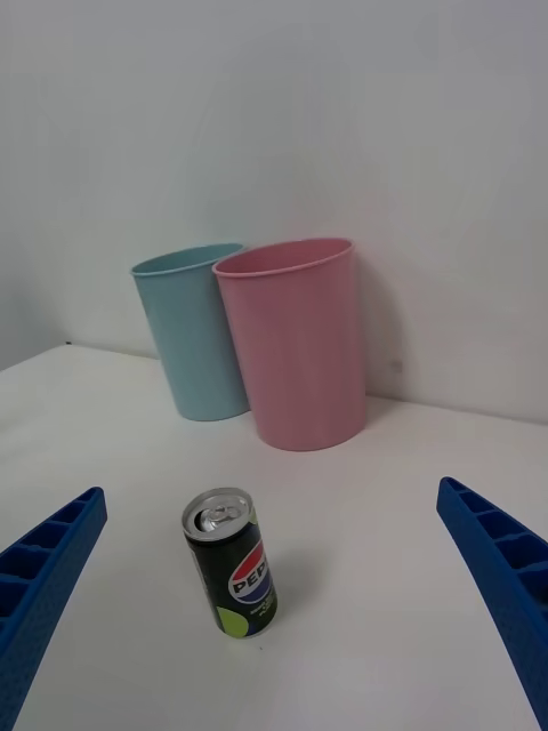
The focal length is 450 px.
Q1. Give an estimate of the distance between the pink bin near (299, 339) and the spot at pixel (246, 599).
A1. 25.6 cm.

Q2. depth check: the light blue bin near (195, 330) beyond the spot at pixel (476, 472)?
A2. Yes.

Q3. How far from the camera would you say the pink bin near (299, 339) is?
A3. 47.8 cm.

Q4. what's the real distance the light blue bin near (195, 330) to the aluminum can near (233, 560)
A4. 33.8 cm.

Q5. What's the depth to the spot at pixel (106, 96)?
A5. 70.2 cm.

Q6. Estimate how far from the lens the aluminum can near (233, 560) is.
A6. 30.6 cm.

